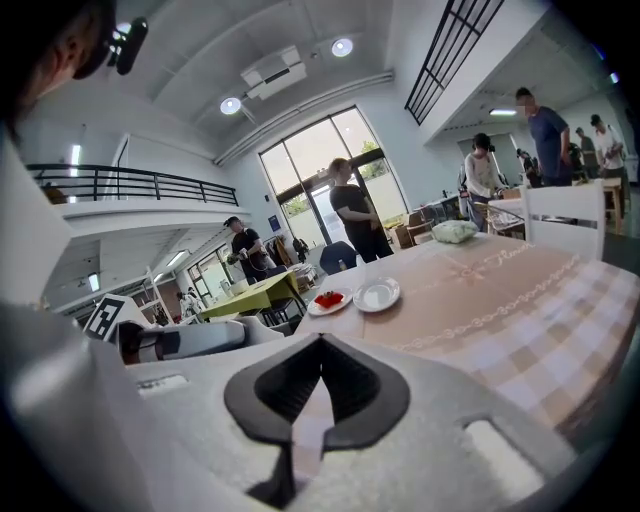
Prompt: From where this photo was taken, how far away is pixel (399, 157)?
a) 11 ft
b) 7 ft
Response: a

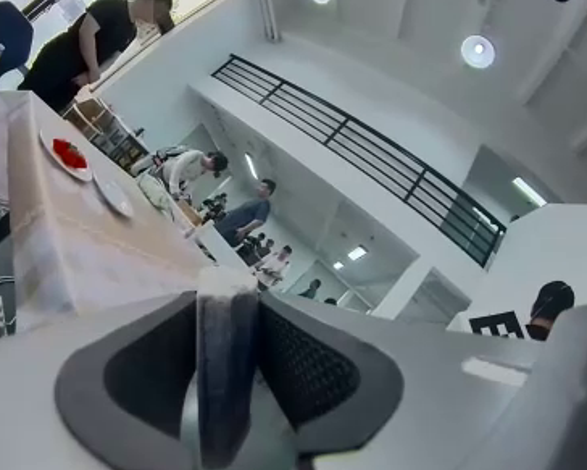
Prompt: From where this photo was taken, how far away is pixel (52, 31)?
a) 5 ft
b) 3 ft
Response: a

